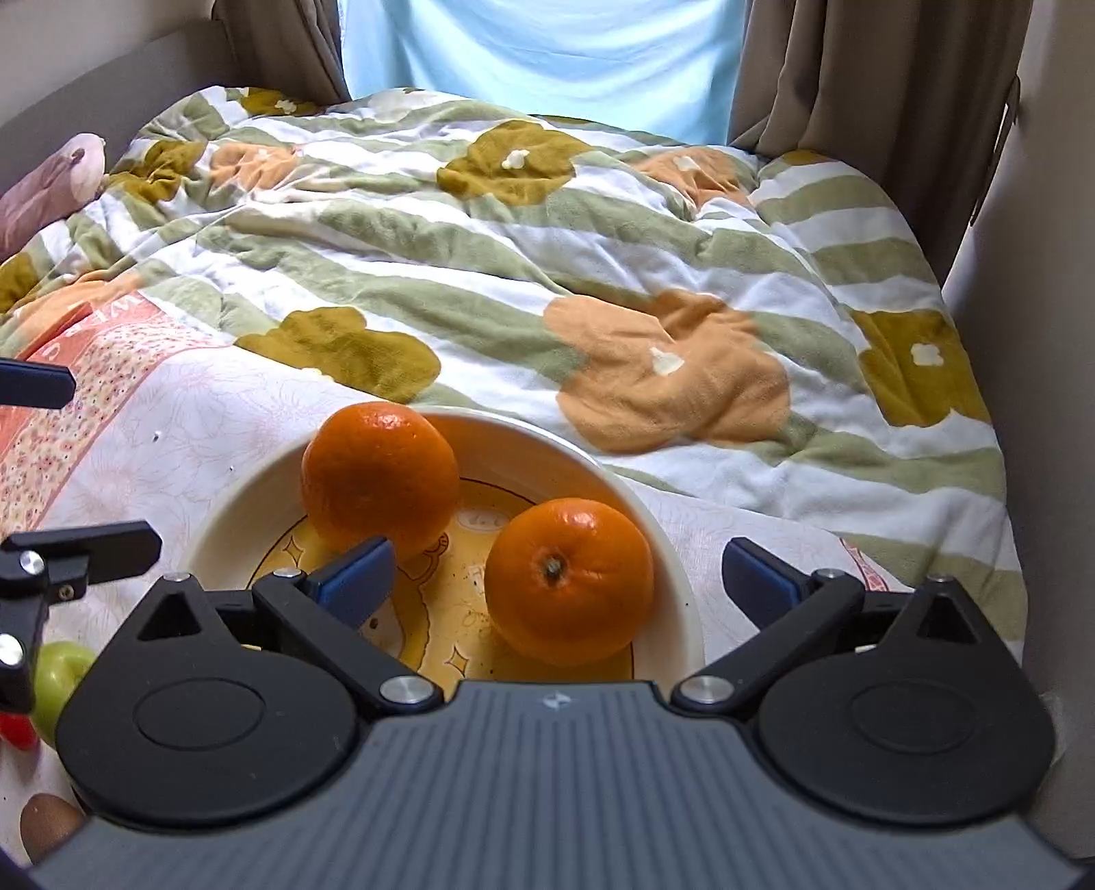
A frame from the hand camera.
> Camera-to-cream plate range?
18 cm
> Now find how far the stem-up orange near (569, 582) is from the cream plate near (233, 507).
14 cm
> Grasp planning: width of the stem-up orange?
6 cm
